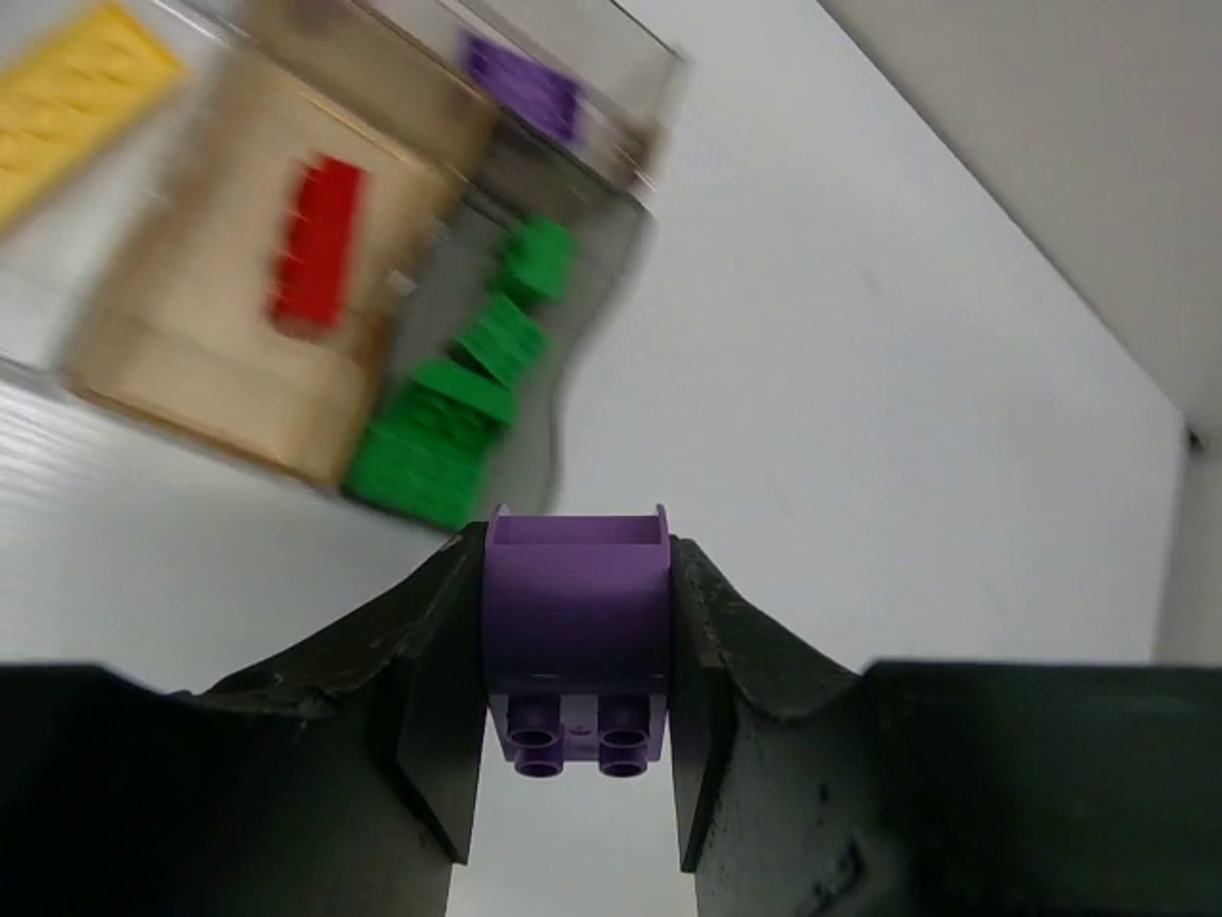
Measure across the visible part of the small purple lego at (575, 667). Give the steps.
True size ~ 4.7 cm
Edges: (575, 518), (575, 759)
Apparent size = 759 - 518 = 241 px
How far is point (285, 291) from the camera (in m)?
0.28
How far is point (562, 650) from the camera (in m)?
0.12
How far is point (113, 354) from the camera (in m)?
0.27
